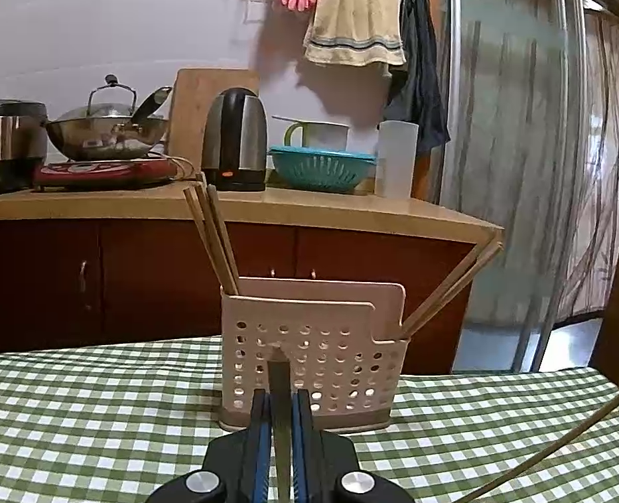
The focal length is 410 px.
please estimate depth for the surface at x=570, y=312 1.880m, roughly.
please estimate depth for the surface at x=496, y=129 1.597m, roughly.
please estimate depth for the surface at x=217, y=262 0.336m, roughly.
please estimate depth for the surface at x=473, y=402 0.473m, roughly.
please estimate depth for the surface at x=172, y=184 0.985m, roughly.
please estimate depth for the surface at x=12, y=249 0.669m, roughly.
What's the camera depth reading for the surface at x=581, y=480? Around 0.314m.
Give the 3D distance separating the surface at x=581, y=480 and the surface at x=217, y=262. Estimated: 0.437m.
